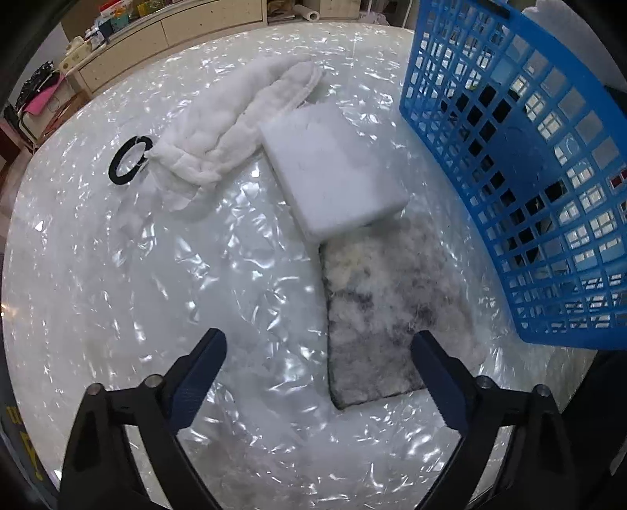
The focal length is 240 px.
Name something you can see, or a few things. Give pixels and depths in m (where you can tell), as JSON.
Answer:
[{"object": "table", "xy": [117, 274], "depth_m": 0.113}, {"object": "black ring", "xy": [127, 158]}, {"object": "white foam block", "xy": [333, 168], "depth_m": 0.116}, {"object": "white padded cloth", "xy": [234, 121], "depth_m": 0.127}, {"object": "basket", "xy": [521, 165]}]

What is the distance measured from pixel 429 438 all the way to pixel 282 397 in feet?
0.29

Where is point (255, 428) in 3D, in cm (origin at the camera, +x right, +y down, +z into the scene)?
(-3.1, 8.4, 9.8)

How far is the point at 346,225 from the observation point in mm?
112

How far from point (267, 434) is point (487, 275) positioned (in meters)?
0.16

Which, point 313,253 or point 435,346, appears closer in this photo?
point 435,346

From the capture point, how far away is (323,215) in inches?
4.29

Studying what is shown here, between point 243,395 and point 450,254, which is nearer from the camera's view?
point 243,395

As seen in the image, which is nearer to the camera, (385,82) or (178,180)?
(178,180)

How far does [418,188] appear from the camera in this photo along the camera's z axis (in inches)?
5.47

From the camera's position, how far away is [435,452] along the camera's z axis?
96 mm

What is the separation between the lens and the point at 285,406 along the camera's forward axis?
4.04 inches

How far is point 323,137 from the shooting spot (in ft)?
0.40

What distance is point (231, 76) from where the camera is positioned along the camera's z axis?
139 millimetres

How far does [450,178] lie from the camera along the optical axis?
0.466 ft

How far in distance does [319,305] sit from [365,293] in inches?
0.92

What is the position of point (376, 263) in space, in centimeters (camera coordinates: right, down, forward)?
(2.9, 0.0, 11.6)

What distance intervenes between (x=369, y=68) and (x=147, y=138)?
219mm
